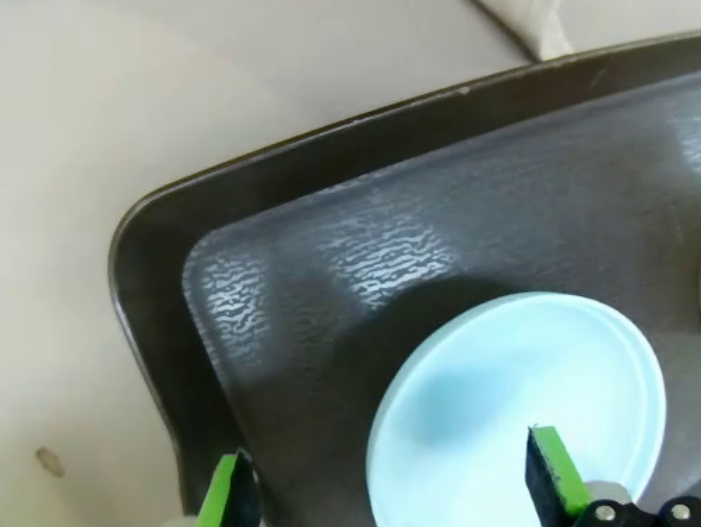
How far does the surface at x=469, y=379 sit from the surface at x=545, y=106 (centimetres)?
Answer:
about 12.8 centimetres
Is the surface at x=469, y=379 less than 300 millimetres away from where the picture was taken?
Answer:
yes
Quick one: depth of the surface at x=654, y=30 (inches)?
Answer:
about 9.2 inches
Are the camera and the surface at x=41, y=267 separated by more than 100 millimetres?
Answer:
yes
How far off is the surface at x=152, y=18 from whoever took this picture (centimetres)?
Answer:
about 17.0 centimetres
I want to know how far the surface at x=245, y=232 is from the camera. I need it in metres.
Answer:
about 0.183 metres
